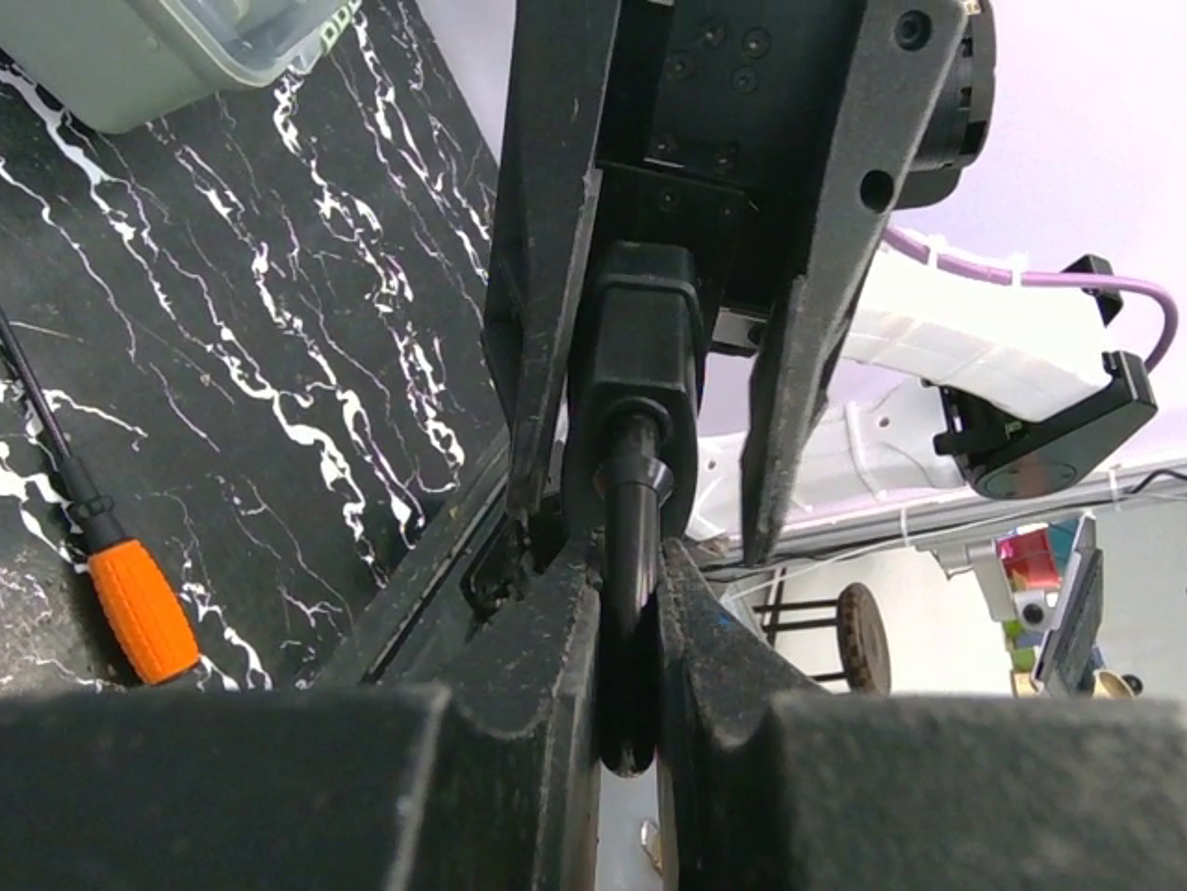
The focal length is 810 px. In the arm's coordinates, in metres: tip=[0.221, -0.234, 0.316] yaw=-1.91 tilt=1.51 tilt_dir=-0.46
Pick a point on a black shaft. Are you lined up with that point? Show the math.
Black shaft: pixel (631, 487)
Spot straight below the gripper: left of the image
Error right in the image ≈ -0.016 m, ignoring height (the point only appears right of the landing spot because of the viewpoint)
Error up in the image ≈ 0.002 m
Image right, in the arm's axes = (cos(yaw), sin(yaw)) = (cos(-1.91), sin(-1.91)) = (-0.333, -0.943)
Image up, in the arm's axes = (-sin(yaw), cos(yaw)) = (0.943, -0.333)
Move = error right · image right + error up · image up = -0.016 · (-0.333, -0.943) + 0.002 · (0.943, -0.333) = (0.007, 0.014) m
Goal = tip + move = (0.221, -0.234) + (0.007, 0.014) = (0.228, -0.220) m
Distance to move = √(0.007² + 0.014²) = 0.016 m
Lined up (within 0.02 m)? 0.016 < 0.02, so yes
